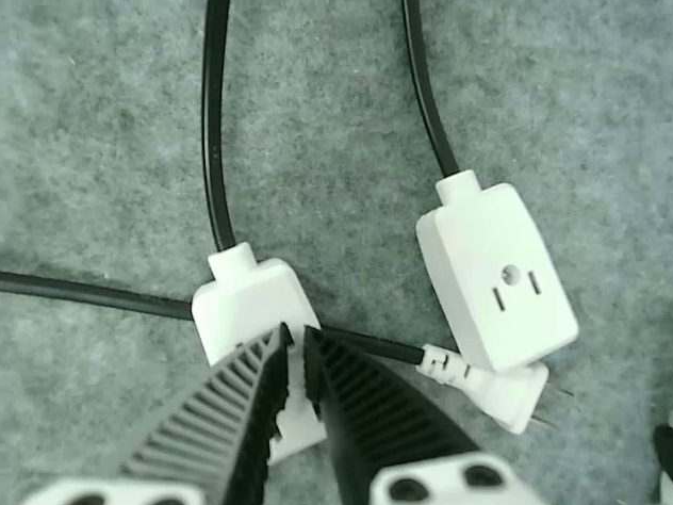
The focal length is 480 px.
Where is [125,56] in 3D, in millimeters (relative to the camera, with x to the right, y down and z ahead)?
(-56, -52, 128)

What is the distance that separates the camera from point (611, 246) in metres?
0.164

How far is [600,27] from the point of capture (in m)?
0.155

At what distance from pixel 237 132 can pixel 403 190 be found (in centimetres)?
5.2

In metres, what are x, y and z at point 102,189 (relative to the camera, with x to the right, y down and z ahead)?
(-0.063, -0.017, 0.130)

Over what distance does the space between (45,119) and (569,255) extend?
16.1 centimetres

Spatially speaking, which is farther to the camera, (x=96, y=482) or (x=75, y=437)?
(x=75, y=437)

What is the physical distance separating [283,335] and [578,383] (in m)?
0.112

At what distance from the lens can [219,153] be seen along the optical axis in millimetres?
132

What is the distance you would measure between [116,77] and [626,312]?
17.8cm

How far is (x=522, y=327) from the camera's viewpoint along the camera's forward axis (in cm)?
13.4

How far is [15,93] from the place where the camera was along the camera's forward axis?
0.123 meters

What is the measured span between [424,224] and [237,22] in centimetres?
7.6

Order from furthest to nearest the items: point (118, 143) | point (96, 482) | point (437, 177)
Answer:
point (437, 177) → point (118, 143) → point (96, 482)

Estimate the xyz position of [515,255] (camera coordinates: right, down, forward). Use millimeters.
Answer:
(50, 1, 135)

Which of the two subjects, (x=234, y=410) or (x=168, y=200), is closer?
(x=234, y=410)

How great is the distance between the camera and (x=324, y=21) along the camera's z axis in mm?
137

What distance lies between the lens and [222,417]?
0.087 m

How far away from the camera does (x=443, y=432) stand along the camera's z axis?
0.081 meters

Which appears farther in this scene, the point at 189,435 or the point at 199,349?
the point at 199,349

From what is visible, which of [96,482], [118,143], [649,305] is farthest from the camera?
[649,305]

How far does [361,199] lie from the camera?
0.476 ft

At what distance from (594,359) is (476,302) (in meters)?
0.067
